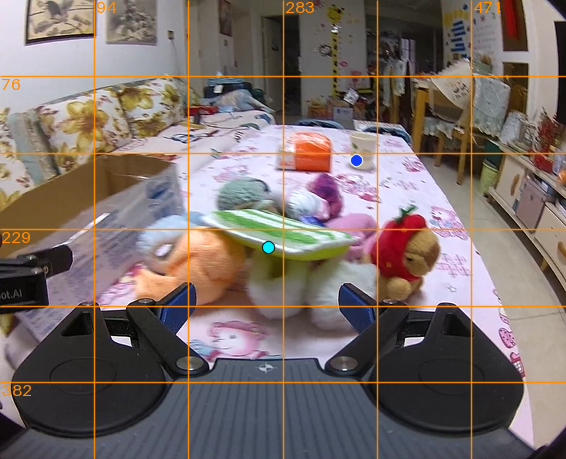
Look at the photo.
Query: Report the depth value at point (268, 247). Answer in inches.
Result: Roughly 6.6 inches from the viewpoint.
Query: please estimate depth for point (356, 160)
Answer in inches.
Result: Somewhere near 20.3 inches.
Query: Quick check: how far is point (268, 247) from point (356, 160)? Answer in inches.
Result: Around 16.5 inches.
